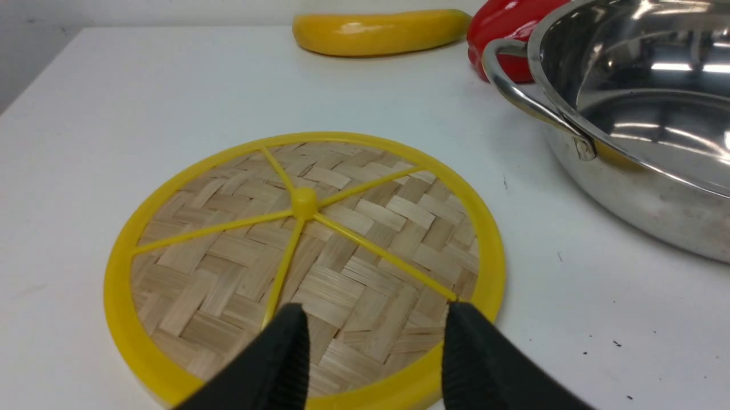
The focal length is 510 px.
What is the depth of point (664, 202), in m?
0.271
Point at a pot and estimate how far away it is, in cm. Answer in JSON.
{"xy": [627, 56], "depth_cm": 41.2}
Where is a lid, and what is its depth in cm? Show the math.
Location: (317, 220)
Endpoints: (108, 270), (503, 270)
Apparent span = 503 - 108 = 395 px
True span ≈ 21.3 cm
Distance from the camera = focal length * true span / apparent span = 510 * 21.3 / 395 = 27.5 cm
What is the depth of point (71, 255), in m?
0.308
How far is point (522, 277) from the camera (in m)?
0.296
